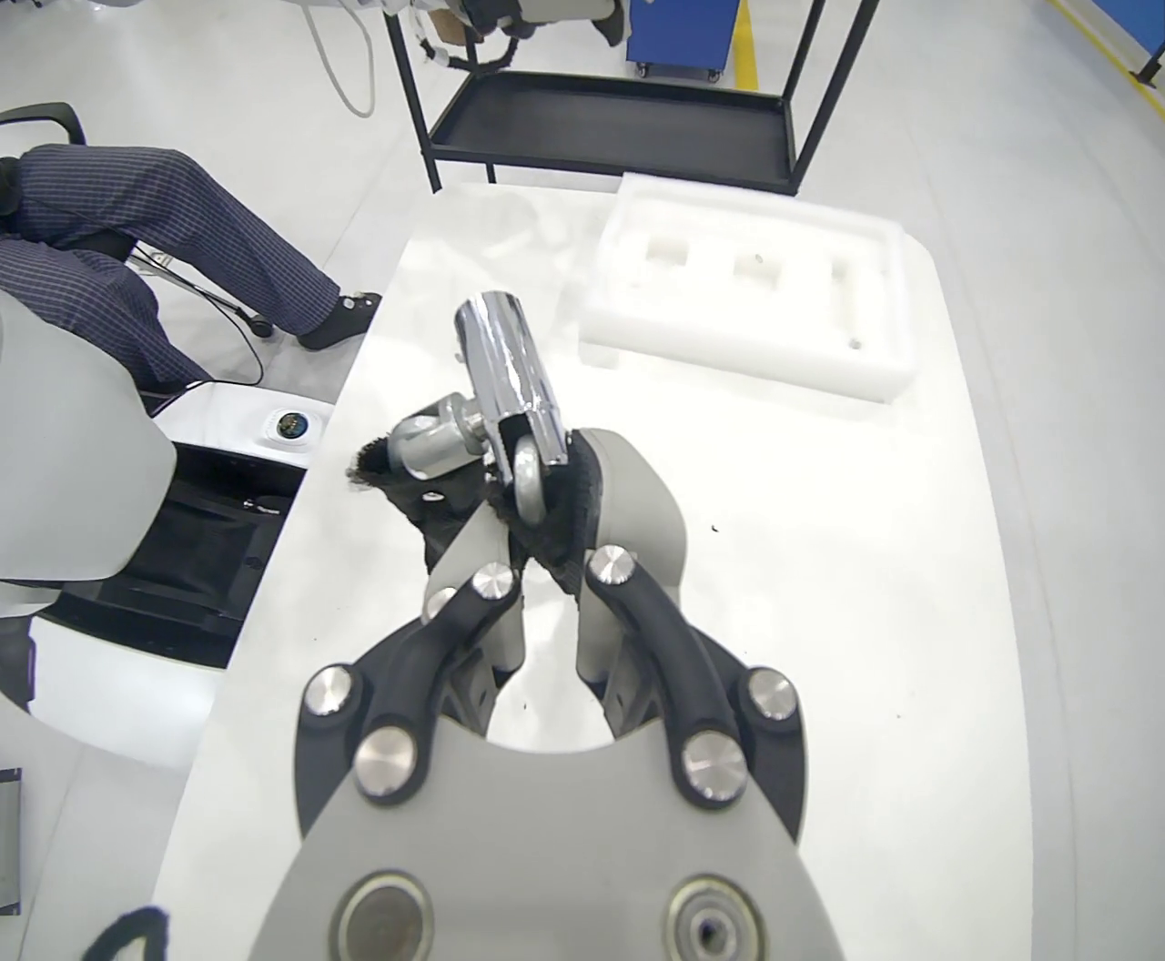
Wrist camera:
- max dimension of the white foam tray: 30.2 centimeters.
